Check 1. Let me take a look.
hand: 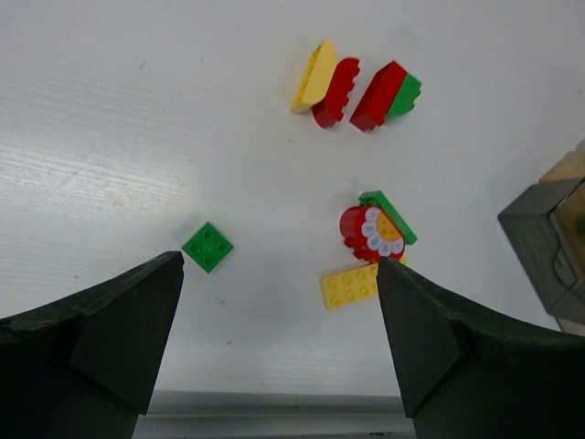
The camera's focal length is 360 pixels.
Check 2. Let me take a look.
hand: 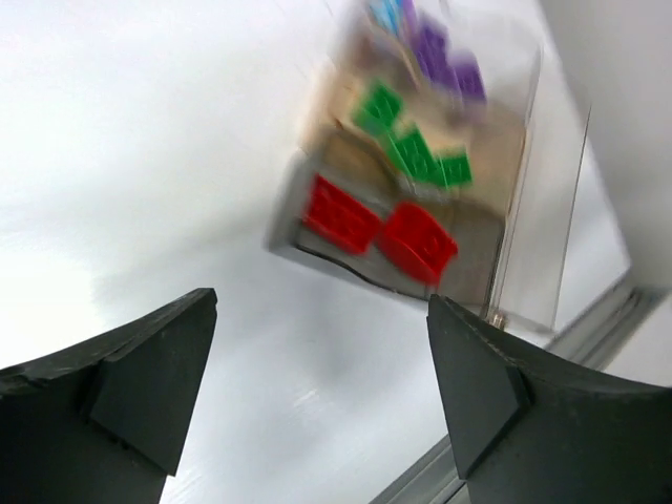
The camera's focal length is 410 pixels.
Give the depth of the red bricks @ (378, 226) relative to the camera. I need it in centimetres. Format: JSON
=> {"value_cm": 31.5}
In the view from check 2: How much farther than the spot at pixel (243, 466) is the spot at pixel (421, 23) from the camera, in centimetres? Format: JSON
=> {"value_cm": 6.7}
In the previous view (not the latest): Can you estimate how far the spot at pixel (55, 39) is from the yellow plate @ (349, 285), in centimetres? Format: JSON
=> {"value_cm": 32.7}
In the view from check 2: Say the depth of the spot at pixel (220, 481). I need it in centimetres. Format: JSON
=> {"value_cm": 27.6}
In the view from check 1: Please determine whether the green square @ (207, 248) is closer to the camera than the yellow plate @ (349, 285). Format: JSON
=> {"value": true}
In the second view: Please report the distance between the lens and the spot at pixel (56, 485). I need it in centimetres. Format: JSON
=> {"value_cm": 7.0}
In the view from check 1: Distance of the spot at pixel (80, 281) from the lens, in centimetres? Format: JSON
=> {"value_cm": 28.8}
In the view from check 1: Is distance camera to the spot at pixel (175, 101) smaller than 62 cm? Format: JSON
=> {"value": true}
